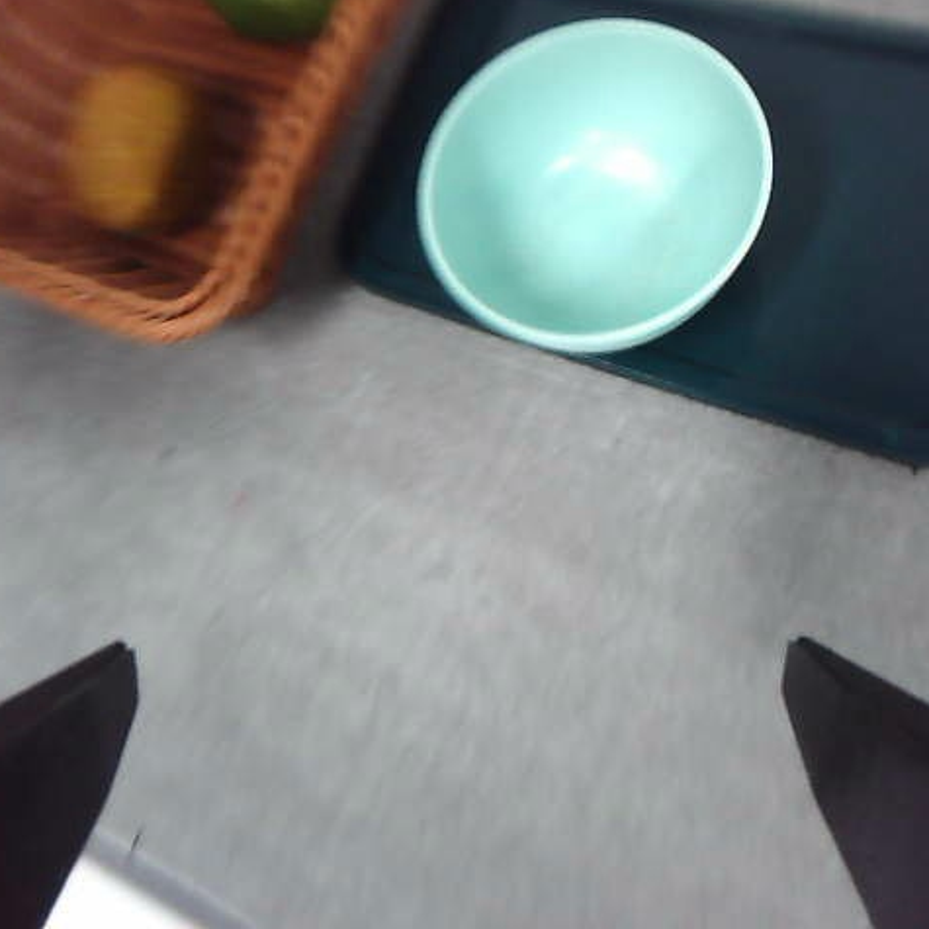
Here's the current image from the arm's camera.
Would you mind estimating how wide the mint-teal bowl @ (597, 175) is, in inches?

About 4.8in.

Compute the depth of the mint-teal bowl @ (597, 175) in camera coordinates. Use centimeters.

About 35.4cm.

